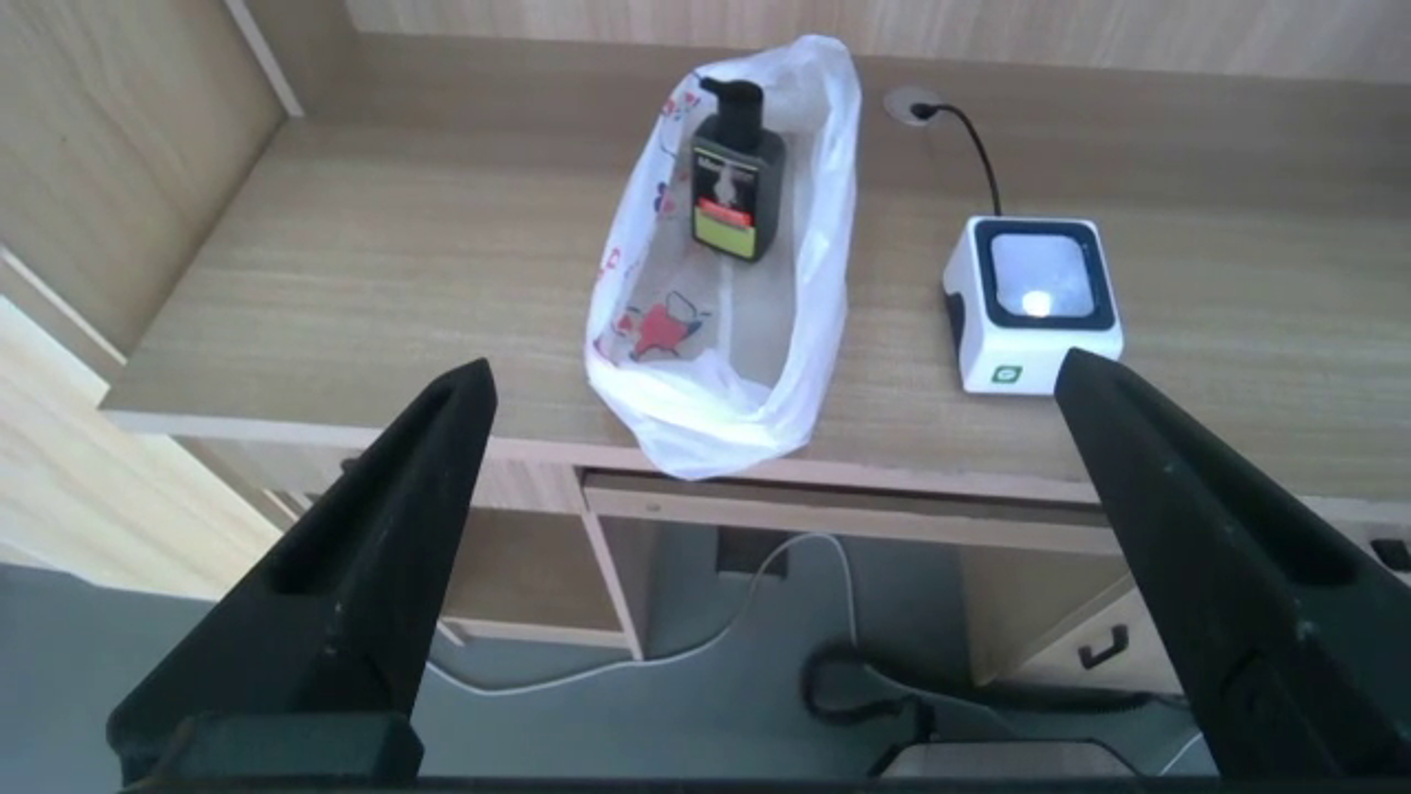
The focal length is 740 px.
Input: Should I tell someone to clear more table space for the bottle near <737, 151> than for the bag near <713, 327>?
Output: No.
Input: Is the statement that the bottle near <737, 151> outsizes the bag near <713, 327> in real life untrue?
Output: Yes.
